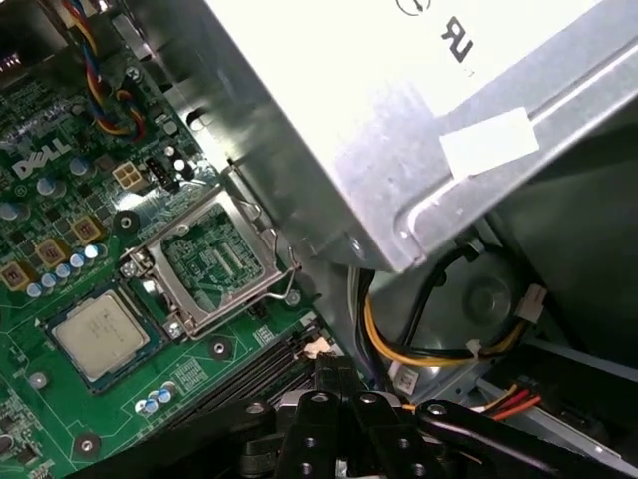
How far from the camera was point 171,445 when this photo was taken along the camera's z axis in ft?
0.282

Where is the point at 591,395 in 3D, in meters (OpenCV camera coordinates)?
(0.111, 0.061, 0.158)

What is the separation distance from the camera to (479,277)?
0.729 feet

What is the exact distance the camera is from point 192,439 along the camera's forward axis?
0.089 meters

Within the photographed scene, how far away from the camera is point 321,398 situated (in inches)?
4.50

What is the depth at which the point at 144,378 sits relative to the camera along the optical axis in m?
0.187

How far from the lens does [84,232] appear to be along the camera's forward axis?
0.583ft

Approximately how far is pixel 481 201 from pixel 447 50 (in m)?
0.024

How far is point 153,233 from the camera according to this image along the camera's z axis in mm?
188

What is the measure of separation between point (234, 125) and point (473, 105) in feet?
0.235

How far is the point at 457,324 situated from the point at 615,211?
0.102 meters

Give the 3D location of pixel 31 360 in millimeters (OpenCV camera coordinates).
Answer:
(-133, 53, 180)

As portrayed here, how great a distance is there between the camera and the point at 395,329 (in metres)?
0.215

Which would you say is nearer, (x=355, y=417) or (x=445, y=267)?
(x=355, y=417)

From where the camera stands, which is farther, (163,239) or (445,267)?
(445,267)

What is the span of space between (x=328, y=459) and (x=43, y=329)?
0.527 ft

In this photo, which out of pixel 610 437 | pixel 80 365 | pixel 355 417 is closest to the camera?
pixel 355 417

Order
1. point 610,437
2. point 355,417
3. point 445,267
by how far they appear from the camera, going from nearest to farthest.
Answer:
point 355,417 → point 610,437 → point 445,267

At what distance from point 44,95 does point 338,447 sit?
0.199m

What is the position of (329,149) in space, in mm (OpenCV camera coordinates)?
(2, -14, 57)

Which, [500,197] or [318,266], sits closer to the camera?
[500,197]

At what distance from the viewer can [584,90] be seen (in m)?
0.063

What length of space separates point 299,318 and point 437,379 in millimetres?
86
